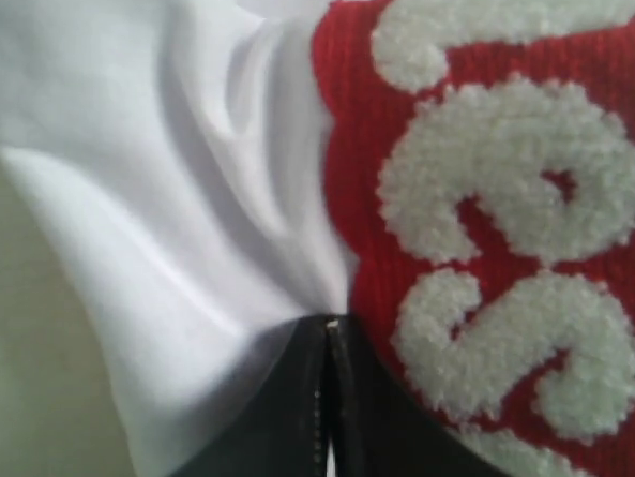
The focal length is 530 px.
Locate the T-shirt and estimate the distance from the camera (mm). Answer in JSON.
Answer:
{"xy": [192, 197], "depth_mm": 105}

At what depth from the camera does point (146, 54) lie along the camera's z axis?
0.101 meters

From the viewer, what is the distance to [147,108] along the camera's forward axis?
0.102 metres

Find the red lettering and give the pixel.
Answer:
(514,252)

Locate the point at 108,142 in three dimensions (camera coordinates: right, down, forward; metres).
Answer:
(-0.040, -0.018, 0.100)

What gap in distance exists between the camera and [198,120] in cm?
10.3

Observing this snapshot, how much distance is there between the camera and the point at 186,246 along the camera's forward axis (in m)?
0.106

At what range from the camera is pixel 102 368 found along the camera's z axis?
0.120 metres

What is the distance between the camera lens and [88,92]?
99mm

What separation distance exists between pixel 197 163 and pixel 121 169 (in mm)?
14

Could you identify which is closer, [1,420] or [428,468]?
[428,468]

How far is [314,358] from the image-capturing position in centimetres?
9.6

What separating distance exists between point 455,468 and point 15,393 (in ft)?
0.329

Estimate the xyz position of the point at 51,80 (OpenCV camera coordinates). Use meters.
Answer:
(-0.050, -0.030, 0.100)

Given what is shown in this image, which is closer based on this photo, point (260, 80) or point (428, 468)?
point (428, 468)

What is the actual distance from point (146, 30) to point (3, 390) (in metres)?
0.084

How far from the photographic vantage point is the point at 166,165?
0.339 ft
